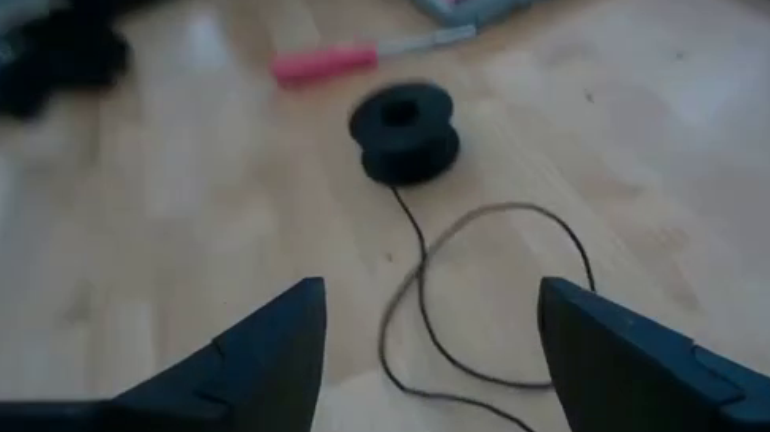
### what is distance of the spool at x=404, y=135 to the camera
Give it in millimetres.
305 millimetres

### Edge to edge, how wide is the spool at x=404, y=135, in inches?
2.2 inches

